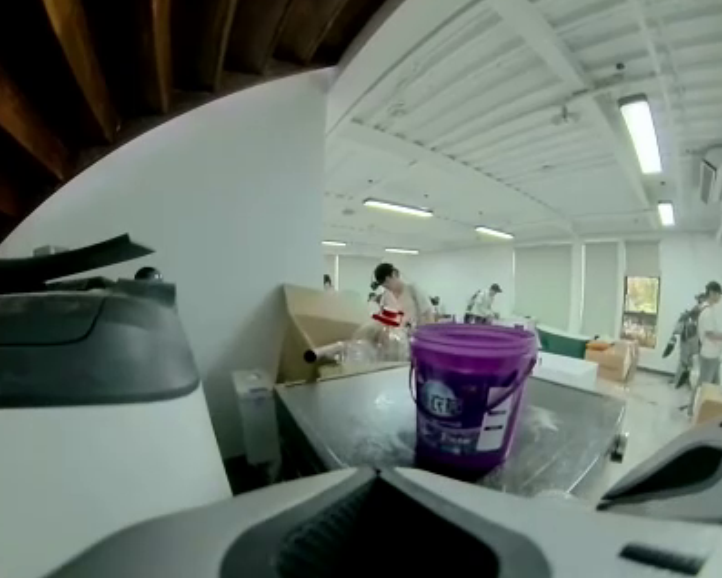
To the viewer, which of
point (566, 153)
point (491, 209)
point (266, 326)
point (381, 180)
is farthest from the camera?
point (491, 209)

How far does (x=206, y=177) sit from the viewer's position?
125.2cm

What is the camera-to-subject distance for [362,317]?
1.61m

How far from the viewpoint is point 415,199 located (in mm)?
4186

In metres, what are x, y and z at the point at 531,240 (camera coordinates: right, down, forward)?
(3.455, -1.075, 5.050)

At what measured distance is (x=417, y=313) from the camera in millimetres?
2277

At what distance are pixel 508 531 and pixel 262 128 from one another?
1.74m

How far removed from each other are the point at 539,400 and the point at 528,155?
3.01 m

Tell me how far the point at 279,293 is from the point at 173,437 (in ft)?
4.34

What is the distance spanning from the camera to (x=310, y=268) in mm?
1605

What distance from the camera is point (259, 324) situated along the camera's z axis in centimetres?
142.8

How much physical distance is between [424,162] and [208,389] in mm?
2786

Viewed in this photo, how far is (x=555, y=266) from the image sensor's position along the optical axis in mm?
4761

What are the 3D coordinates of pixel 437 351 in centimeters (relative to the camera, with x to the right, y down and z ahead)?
(8.4, 6.8, 28.9)

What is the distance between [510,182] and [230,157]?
339.1 centimetres

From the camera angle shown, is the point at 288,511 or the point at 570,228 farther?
the point at 570,228

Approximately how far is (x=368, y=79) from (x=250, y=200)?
1.02 meters

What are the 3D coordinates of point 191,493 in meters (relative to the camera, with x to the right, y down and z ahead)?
(-0.177, 0.201, 0.208)

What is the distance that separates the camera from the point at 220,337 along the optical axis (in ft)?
4.31

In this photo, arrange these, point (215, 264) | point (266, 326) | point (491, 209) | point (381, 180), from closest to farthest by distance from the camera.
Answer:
point (215, 264)
point (266, 326)
point (381, 180)
point (491, 209)

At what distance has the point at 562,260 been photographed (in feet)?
15.32

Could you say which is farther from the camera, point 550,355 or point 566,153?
point 550,355
